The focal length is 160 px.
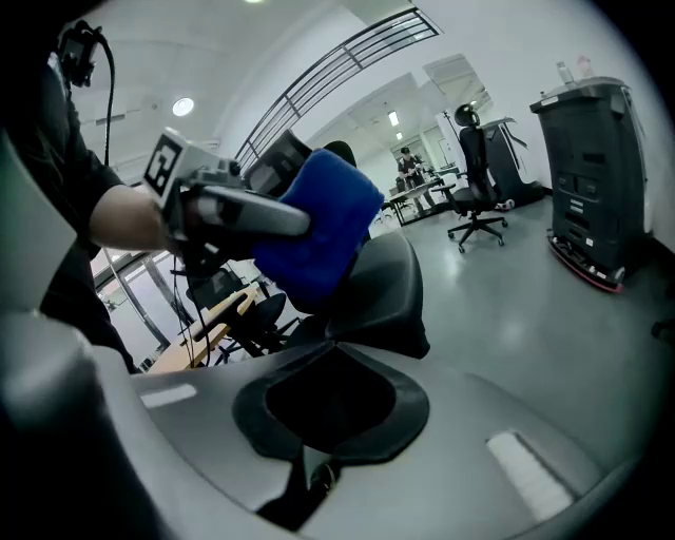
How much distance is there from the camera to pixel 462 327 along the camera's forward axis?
75.7 centimetres

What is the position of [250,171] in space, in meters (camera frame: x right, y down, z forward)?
(-0.349, -0.366, 0.535)

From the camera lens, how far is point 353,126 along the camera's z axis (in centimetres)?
289.8

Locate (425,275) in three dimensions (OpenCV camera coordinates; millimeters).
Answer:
(801, 114, 1353)

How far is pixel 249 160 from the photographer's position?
139.44 inches

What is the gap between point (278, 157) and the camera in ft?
1.58

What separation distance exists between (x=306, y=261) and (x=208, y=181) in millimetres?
123

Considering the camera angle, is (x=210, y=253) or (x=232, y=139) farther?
(x=232, y=139)

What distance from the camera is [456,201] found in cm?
115.2

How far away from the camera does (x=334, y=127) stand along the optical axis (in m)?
2.63

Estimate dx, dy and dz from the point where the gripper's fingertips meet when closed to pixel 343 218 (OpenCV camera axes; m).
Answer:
(0.011, -0.092, 0.030)

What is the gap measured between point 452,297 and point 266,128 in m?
4.67

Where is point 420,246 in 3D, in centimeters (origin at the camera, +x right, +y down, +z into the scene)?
(104.1, -21.8, 188.4)

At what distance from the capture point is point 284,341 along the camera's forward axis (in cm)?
138.0

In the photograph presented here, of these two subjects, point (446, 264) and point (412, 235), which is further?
point (412, 235)

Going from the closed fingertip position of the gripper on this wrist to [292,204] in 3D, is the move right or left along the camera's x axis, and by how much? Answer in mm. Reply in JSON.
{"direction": "left", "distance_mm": 33}

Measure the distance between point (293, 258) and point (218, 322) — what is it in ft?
1.56

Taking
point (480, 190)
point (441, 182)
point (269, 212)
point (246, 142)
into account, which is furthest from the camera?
point (246, 142)

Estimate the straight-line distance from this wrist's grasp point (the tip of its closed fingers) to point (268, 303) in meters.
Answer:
1.53

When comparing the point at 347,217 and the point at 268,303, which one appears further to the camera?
the point at 268,303

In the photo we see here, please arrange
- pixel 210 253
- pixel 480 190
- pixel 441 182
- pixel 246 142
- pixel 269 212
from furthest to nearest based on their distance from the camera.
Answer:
1. pixel 246 142
2. pixel 441 182
3. pixel 480 190
4. pixel 210 253
5. pixel 269 212

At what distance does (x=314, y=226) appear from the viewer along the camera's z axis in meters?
0.14

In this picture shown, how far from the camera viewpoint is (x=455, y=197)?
122.1 centimetres

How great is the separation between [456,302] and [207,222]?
4.157 ft

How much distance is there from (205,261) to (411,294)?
199mm

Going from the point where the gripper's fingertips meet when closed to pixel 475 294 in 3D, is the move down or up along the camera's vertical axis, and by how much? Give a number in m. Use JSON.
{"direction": "down", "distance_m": 0.161}

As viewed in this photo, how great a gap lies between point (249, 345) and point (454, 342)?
1275mm
